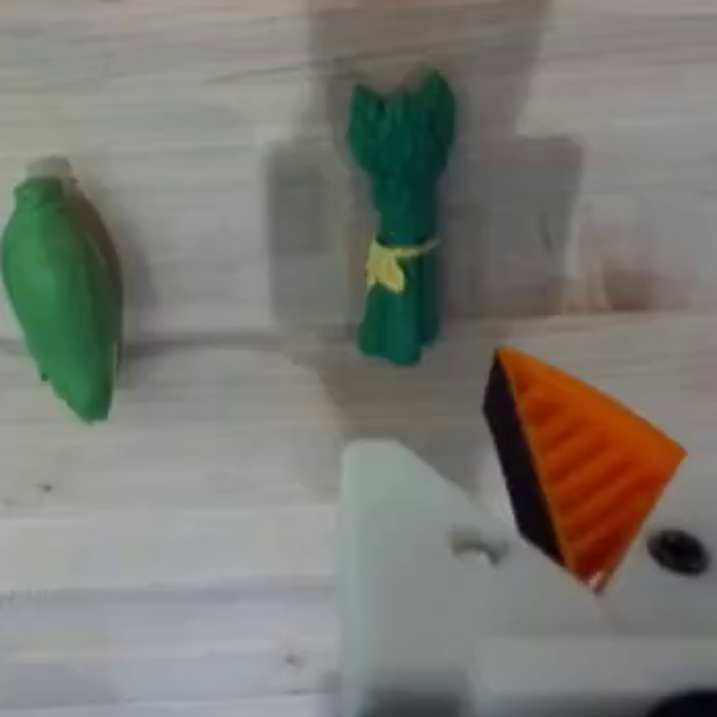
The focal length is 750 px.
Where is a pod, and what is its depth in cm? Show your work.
Pixel: (59, 291)
Opposite edges: (10, 310), (120, 273)
Apparent span = √((120 − 10)² + (310 − 273)²) = 116 px
Physical span ≈ 3.9 cm
Depth = focal length × physical span ÷ apparent span = 750 × 3.9 ÷ 116 = 25.2 cm
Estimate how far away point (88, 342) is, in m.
0.259
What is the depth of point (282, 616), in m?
0.358
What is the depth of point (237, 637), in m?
0.363
